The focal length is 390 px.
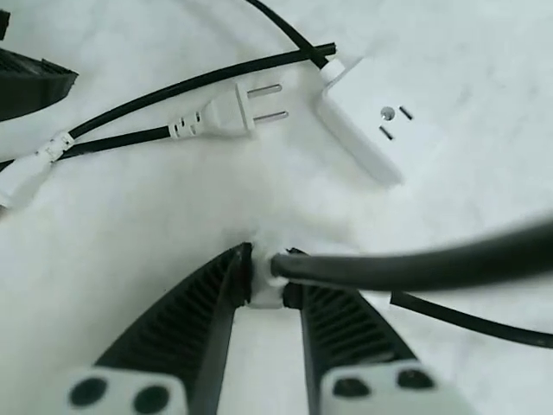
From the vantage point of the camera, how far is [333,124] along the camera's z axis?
170 millimetres

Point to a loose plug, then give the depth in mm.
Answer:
(226, 114), 177 mm

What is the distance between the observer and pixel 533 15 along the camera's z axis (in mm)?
190

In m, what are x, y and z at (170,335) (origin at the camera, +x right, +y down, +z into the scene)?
(-0.027, 0.030, 0.092)

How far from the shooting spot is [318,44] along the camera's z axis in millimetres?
191

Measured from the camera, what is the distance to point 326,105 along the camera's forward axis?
0.166 m

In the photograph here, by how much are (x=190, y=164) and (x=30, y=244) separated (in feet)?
0.254

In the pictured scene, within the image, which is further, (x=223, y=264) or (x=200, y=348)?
(x=223, y=264)

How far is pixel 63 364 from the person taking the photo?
0.523 feet

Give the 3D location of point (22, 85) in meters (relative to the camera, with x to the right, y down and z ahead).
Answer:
(-0.079, -0.037, 0.117)

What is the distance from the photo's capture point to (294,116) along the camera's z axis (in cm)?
18.2

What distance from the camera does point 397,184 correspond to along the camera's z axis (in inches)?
6.36

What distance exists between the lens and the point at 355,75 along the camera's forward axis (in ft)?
0.542

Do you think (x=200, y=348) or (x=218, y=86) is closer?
(x=200, y=348)

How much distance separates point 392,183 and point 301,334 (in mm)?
73

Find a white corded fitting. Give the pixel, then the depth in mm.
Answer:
(265, 292), 131 mm

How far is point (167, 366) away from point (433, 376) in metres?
0.054

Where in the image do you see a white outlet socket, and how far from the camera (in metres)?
(371, 129), 0.158 metres

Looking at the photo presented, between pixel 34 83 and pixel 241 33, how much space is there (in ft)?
0.339
